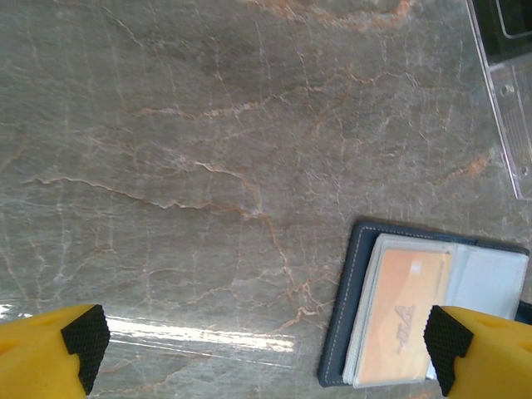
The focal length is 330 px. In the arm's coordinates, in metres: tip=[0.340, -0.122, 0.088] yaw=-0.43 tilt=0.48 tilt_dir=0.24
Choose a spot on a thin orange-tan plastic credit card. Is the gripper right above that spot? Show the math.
Thin orange-tan plastic credit card: at (412, 278)
Where the gripper would land: (209, 247)
Gap right in the picture ≈ 0.122 m
Gap up in the picture ≈ -0.032 m
Picture right, in the arm's axes = (cos(yaw), sin(yaw)) = (cos(-0.43), sin(-0.43)) = (0.909, -0.417)
Picture up, in the arm's axes = (-sin(yaw), cos(yaw)) = (0.417, 0.909)
Move = gap right × picture right + gap up × picture up = 0.122 × (0.909, -0.417) + (-0.032) × (0.417, 0.909) = (0.098, -0.080) m
New position = tip + move = (0.340, -0.122) + (0.098, -0.080) = (0.438, -0.202) m
Distance to move = √(0.098² + (-0.080)²) = 0.127 m
Lined up (within 0.02 m)? 0.127 ≥ 0.02, so no
